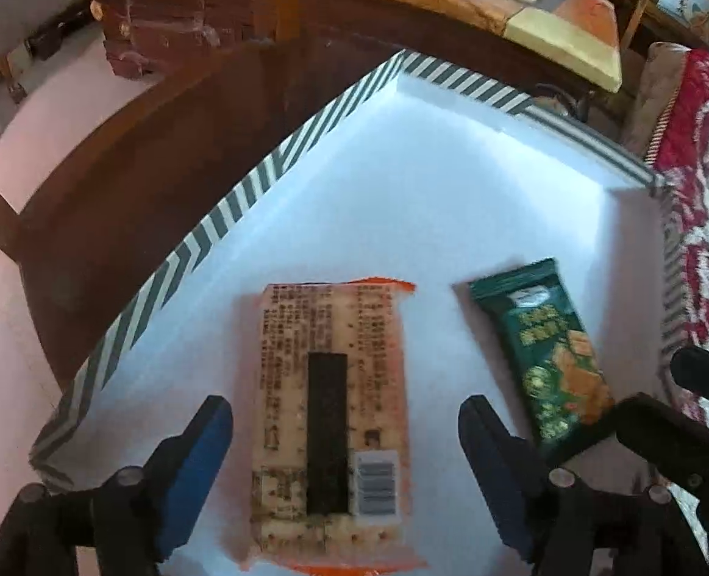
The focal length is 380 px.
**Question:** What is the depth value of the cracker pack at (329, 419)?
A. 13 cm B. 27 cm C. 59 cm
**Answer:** A. 13 cm

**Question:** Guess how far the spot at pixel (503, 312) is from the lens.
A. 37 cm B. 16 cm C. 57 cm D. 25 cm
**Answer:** B. 16 cm

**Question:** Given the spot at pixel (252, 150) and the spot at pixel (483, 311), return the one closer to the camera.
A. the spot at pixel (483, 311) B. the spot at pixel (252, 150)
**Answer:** A. the spot at pixel (483, 311)

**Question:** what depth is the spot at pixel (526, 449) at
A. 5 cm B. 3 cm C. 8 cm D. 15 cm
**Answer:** C. 8 cm

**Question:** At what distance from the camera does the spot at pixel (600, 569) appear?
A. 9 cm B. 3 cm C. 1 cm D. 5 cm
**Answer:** A. 9 cm

